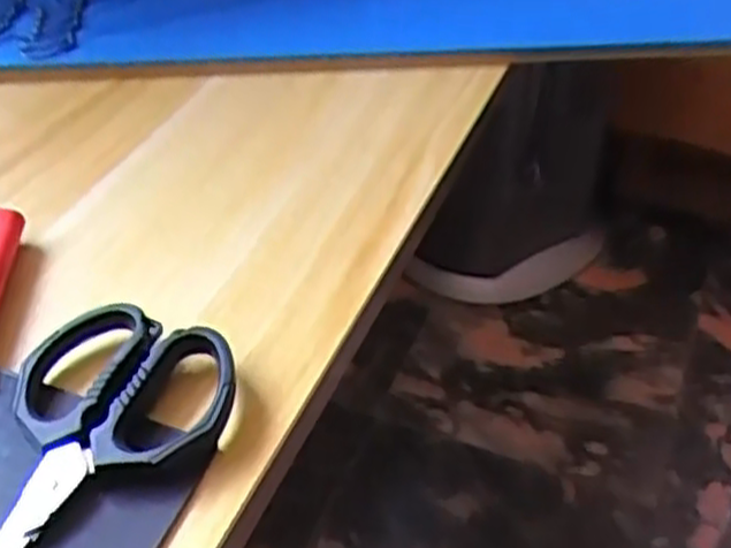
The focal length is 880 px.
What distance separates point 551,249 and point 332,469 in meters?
0.61

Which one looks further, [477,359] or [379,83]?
[477,359]

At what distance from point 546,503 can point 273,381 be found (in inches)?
39.93

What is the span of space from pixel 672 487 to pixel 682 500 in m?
0.02

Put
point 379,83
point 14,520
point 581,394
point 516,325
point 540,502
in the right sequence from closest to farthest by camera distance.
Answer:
1. point 14,520
2. point 379,83
3. point 540,502
4. point 581,394
5. point 516,325

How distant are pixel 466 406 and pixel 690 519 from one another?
1.123 feet

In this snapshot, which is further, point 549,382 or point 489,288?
point 489,288

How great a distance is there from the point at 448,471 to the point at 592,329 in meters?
0.46

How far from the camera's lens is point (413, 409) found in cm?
136.1

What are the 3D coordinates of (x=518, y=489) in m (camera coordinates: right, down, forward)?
(0.210, 0.297, 1.226)

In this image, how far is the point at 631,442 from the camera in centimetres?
131.4

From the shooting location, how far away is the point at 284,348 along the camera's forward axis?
273 mm

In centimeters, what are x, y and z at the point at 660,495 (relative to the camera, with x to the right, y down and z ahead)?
(41.4, 31.2, 126.3)

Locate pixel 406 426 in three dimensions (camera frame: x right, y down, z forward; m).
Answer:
(0.062, 0.228, 1.324)

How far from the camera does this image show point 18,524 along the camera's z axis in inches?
8.40

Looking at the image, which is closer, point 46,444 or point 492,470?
point 46,444

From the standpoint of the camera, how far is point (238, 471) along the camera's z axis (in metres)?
0.24

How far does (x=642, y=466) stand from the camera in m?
1.29

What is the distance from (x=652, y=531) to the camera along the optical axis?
116.2cm

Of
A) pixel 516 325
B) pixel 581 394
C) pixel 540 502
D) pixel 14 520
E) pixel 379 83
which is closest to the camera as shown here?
pixel 14 520

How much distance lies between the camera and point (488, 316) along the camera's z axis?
1.53m

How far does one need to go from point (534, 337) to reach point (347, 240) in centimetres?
125.3

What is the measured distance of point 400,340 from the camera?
1.47 meters
